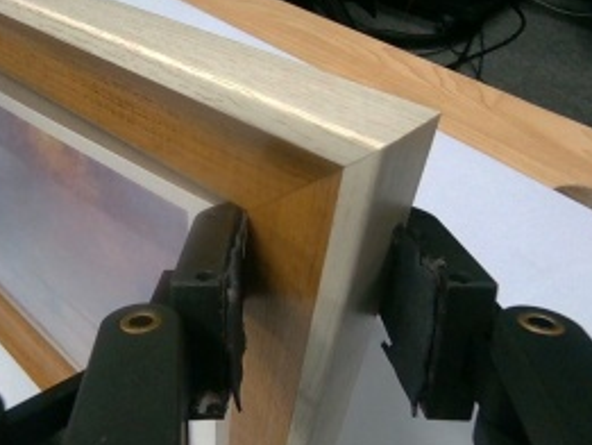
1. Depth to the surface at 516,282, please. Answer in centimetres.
28.3 cm.
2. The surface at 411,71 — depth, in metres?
0.461 m.
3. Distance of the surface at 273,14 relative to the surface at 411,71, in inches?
7.3 in.
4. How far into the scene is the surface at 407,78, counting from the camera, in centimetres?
45.4 cm.
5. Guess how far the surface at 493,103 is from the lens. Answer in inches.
16.6 in.
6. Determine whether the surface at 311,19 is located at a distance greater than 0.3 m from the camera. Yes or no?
Yes.
